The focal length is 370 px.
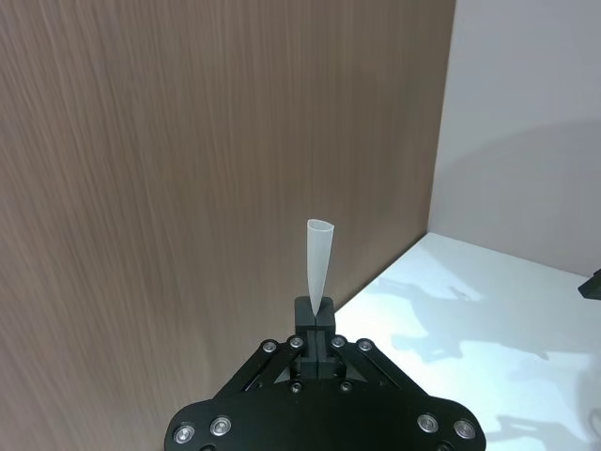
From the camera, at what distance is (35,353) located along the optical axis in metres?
0.247

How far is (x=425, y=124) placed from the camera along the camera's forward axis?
2.028 ft

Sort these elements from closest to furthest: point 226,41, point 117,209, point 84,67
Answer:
point 84,67, point 117,209, point 226,41

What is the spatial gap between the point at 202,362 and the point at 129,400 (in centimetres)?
7.6

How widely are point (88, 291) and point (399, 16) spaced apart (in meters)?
0.466

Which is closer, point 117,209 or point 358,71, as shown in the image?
point 117,209

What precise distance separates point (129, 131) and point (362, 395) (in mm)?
224

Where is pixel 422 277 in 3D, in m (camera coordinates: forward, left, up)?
(0.634, -0.210, -0.086)

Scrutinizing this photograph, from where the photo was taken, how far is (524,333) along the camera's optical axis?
50.5cm

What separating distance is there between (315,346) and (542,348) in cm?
45.6

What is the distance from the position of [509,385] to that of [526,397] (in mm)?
20

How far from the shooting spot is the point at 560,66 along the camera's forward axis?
20.84 inches

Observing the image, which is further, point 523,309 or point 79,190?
point 523,309

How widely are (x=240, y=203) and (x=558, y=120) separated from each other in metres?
0.514

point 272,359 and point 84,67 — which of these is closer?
point 272,359

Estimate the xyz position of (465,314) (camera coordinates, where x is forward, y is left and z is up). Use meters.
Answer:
(0.546, -0.246, -0.129)

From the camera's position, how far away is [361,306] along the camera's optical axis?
56.7 cm

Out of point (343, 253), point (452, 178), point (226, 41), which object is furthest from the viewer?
point (452, 178)

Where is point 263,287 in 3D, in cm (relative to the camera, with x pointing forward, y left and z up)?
(41.5, 4.1, -6.7)

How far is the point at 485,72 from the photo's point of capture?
590mm

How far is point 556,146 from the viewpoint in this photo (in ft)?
1.881

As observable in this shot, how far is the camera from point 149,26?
24.4 centimetres

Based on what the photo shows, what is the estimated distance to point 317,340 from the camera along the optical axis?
16.2 cm
